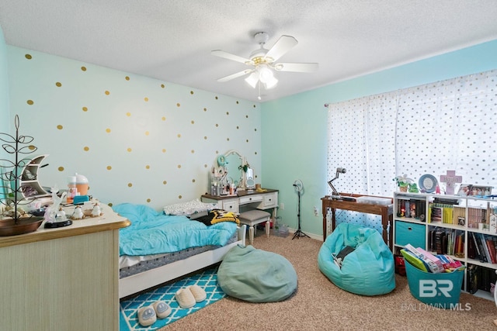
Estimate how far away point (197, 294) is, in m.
2.15
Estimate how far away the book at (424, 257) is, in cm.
206.8
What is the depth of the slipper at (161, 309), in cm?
189.6
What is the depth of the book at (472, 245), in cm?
221.7
